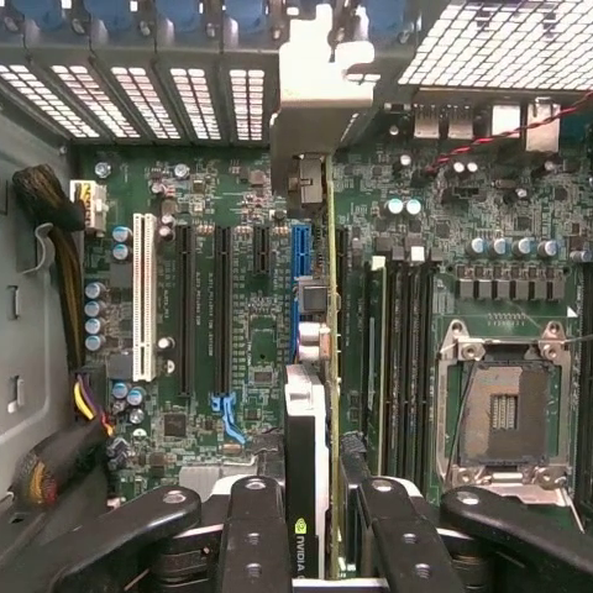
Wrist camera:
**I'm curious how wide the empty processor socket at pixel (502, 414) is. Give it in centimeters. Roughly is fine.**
5 centimeters

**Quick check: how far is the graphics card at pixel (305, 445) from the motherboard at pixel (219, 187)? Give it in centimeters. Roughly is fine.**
17 centimeters

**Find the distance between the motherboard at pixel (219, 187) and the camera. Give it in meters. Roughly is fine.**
0.26 meters

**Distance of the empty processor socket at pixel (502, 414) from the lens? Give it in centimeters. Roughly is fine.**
27 centimeters

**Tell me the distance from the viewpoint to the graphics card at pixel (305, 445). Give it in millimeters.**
129 millimeters

